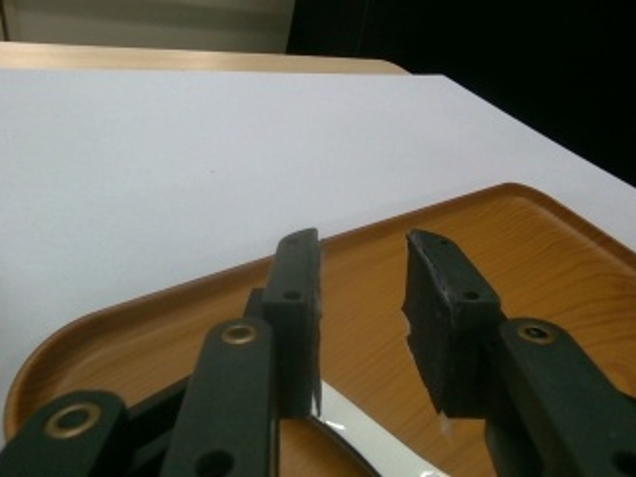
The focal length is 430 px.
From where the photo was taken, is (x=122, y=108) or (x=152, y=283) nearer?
(x=152, y=283)

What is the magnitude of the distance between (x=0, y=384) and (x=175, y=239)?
0.09m

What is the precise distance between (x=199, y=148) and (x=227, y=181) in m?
0.04

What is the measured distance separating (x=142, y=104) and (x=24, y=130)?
8.1 cm

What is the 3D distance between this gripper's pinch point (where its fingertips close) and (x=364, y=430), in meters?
0.07

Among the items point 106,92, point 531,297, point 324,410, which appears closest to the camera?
point 324,410

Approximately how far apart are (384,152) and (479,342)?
0.988 ft

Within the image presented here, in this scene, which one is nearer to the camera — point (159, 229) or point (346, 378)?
point (346, 378)

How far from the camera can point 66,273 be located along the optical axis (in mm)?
180

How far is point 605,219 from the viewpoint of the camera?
385mm

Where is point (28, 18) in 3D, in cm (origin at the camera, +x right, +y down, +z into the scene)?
(-77.4, -58.9, 115.5)

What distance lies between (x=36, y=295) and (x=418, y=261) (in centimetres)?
15.3

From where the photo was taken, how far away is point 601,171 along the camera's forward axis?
0.49 meters

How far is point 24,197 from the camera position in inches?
8.10

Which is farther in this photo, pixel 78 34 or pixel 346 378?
pixel 78 34

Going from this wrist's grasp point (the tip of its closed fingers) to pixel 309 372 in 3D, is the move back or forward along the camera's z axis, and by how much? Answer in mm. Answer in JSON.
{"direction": "back", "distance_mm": 36}

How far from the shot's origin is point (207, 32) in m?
1.50

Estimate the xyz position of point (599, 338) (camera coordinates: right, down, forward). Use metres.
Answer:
(0.161, 0.057, 0.243)

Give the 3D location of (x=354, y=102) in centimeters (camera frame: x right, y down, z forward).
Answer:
(3.7, -13.6, 43.0)

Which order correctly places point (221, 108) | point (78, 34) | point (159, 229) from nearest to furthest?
1. point (159, 229)
2. point (221, 108)
3. point (78, 34)

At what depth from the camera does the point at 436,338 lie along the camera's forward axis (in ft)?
0.27

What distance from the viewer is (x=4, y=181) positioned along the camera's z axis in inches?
8.28

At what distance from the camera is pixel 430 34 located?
1373mm

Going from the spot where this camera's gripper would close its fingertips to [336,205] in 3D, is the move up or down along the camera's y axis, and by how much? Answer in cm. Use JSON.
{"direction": "up", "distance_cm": 2.9}

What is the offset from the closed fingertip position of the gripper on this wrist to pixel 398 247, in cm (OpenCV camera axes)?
(3.7, -0.2, 14.2)

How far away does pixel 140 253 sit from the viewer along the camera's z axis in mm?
200

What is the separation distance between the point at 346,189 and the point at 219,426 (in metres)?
0.25
